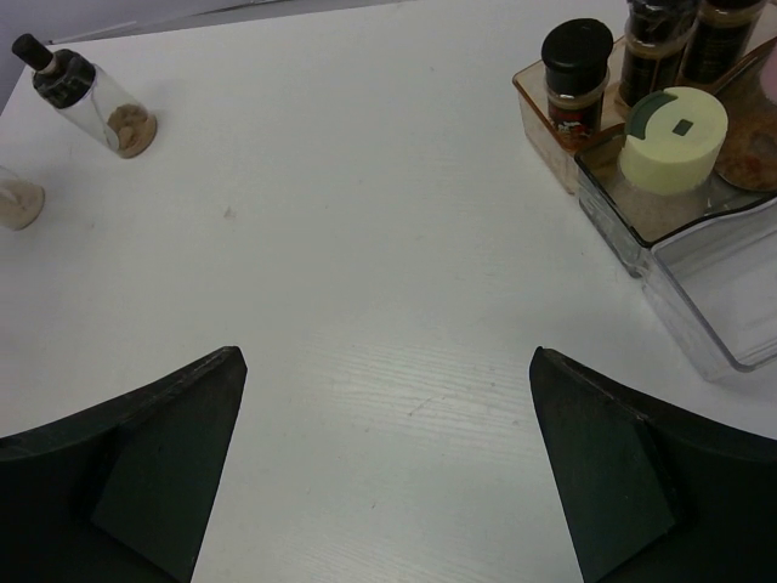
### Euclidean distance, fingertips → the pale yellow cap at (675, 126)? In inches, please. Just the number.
8.1

